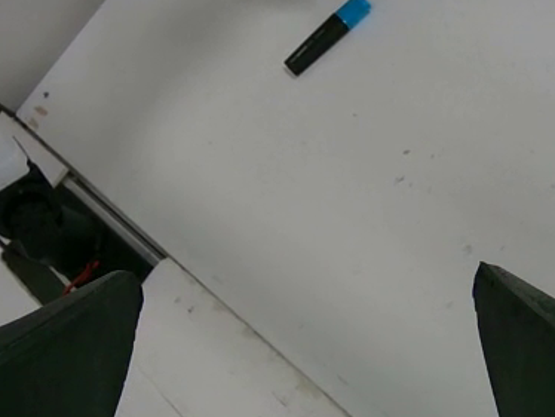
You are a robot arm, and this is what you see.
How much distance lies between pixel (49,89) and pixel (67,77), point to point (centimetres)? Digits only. 3.1
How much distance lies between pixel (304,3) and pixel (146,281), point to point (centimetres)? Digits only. 34.1
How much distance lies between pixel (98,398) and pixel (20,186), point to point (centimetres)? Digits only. 45.4
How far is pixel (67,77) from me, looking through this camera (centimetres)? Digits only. 79.8
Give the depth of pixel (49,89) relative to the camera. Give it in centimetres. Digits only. 80.8
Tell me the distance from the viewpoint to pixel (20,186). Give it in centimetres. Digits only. 53.5
